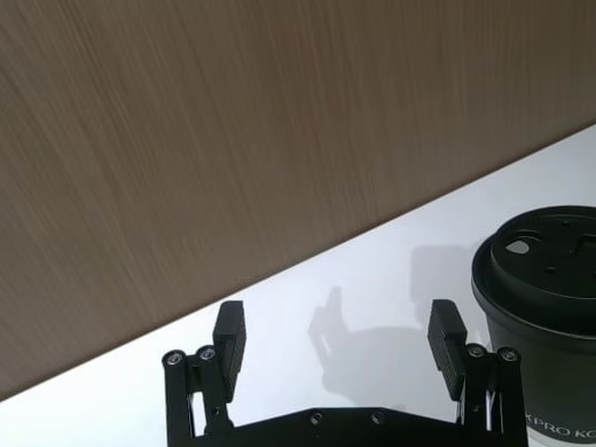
> how far away is the point at [392, 153] from the camera in this shot
(Unit: cm) Tell me briefly.
About 43 centimetres from the camera.
> how far away is the point at [561, 77] from the camera in this shot
(Unit: cm) Tell me briefly.
About 49 centimetres from the camera.
> how far away is the point at [161, 374] from the camera in this shot
(Unit: cm) Tell me briefly.
About 36 centimetres from the camera.
> how far away is the point at [261, 225] from the camera in this shot
(Unit: cm) Tell me briefly.
About 40 centimetres from the camera.
> how far away is the point at [187, 96] from the camera in this shot
(Unit: cm) Tell me briefly.
About 33 centimetres from the camera.
> how far away is the point at [51, 264] from the camera in this shot
(Unit: cm) Tell me briefly.
About 34 centimetres from the camera.
